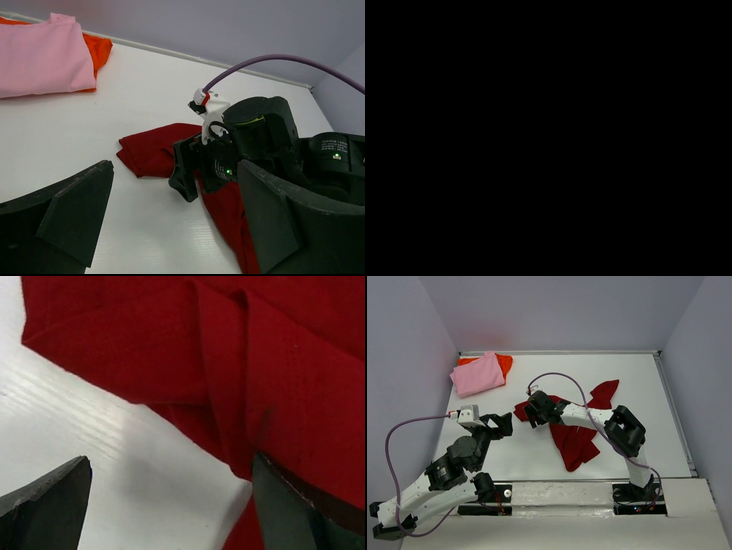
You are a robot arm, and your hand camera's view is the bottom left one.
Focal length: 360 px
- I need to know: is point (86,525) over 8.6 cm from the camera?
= Yep.
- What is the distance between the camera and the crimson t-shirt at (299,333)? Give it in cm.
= 14.9
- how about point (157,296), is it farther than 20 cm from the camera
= Nope.
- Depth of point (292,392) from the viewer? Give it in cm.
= 14.4
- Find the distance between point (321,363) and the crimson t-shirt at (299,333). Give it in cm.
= 1.6
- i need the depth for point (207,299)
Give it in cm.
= 15.0
